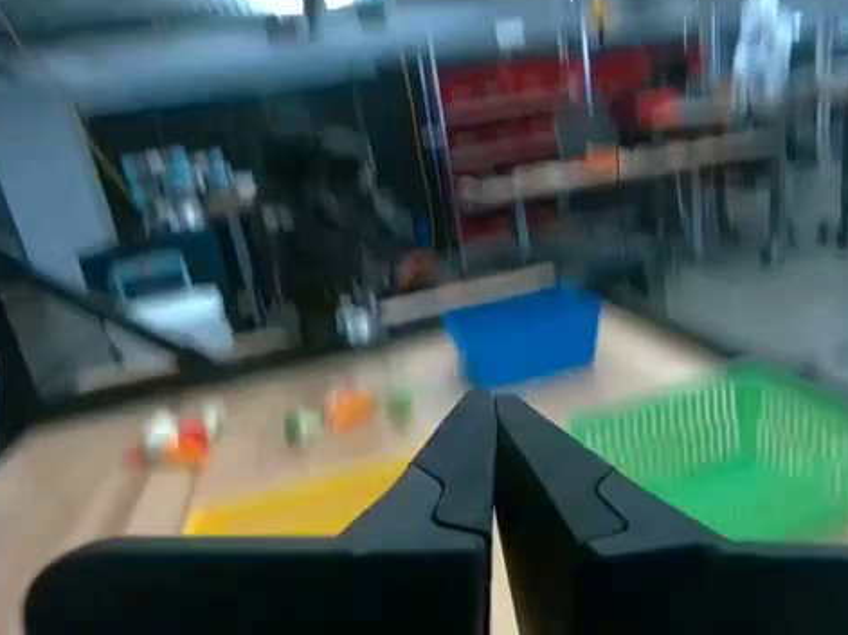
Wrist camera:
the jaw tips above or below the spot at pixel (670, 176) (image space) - below
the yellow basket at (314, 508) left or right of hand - left
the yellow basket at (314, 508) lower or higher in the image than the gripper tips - lower
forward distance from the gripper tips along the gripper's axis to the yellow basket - 0.207 m
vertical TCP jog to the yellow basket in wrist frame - down: 0.187 m
